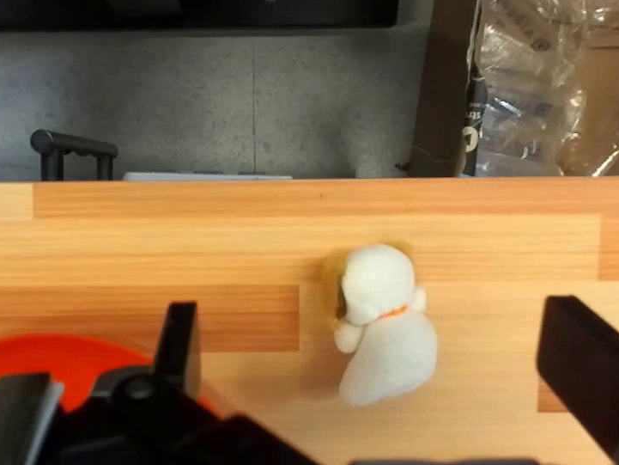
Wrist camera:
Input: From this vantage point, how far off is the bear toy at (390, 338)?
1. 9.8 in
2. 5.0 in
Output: 1
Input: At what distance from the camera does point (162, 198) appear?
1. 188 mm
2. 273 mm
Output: 2
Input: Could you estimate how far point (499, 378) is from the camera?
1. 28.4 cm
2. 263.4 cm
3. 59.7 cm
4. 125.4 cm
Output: 1
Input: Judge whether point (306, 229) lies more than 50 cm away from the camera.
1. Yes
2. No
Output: 2
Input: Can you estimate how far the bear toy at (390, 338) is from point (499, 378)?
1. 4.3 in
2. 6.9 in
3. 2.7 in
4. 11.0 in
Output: 3
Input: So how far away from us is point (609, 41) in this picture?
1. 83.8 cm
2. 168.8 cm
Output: 1
